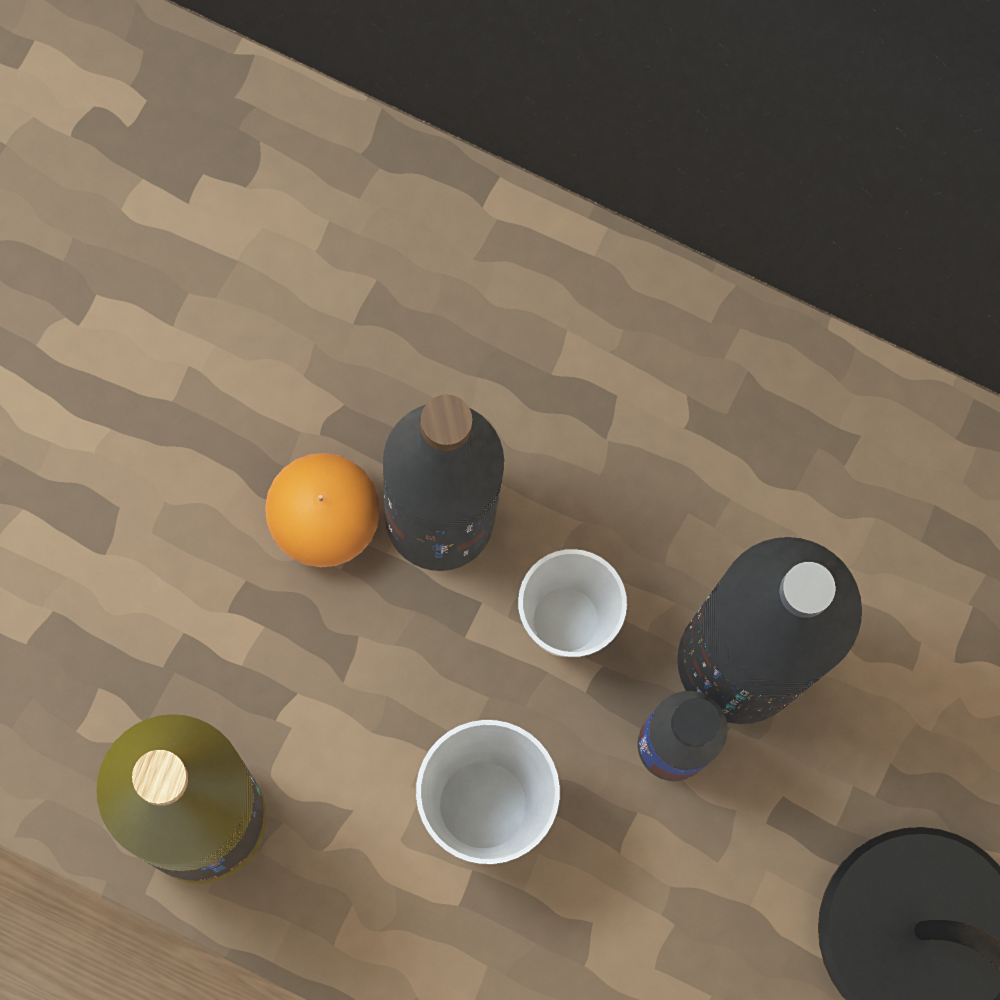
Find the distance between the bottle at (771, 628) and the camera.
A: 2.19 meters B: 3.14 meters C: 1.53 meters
C: 1.53 meters
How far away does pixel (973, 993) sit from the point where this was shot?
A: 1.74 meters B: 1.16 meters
A: 1.74 meters
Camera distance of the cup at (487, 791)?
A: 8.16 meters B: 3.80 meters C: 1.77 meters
C: 1.77 meters
